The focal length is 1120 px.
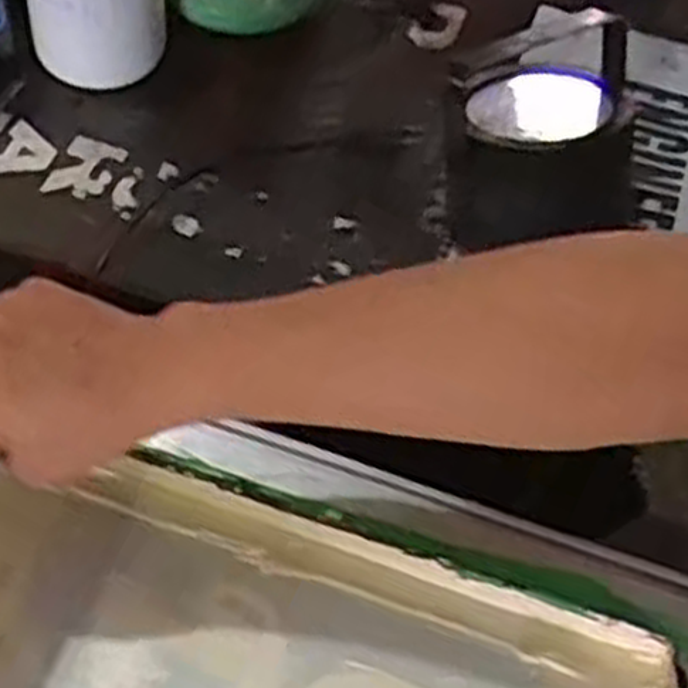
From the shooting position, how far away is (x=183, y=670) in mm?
565

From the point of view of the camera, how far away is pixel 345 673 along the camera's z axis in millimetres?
570

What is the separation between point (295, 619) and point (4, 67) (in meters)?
0.452

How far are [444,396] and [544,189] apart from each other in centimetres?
23.7

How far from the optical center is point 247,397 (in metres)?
0.487

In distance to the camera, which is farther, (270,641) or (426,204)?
(426,204)

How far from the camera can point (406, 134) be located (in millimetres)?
769

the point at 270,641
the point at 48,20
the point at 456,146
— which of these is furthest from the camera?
the point at 48,20

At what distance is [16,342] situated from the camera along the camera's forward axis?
474 mm

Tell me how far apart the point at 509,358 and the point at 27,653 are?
0.293m

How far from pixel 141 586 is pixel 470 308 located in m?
0.253

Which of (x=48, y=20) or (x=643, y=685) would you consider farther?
(x=48, y=20)

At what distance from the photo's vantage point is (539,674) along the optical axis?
1.902ft

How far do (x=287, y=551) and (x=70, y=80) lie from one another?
0.384m

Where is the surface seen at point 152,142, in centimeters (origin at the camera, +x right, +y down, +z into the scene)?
(-13.0, -13.7, 76.0)

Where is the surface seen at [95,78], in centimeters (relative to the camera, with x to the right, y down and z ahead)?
(-17.2, -18.4, 77.5)

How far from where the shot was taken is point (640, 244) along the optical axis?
42.5 centimetres

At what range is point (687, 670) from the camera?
563mm

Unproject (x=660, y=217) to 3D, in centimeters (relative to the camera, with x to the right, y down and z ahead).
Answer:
(21.3, -8.5, 75.8)

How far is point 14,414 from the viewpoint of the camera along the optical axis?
0.481m

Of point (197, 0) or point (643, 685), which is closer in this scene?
point (643, 685)

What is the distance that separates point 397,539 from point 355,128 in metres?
0.316

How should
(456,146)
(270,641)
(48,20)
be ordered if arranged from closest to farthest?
(270,641) < (456,146) < (48,20)
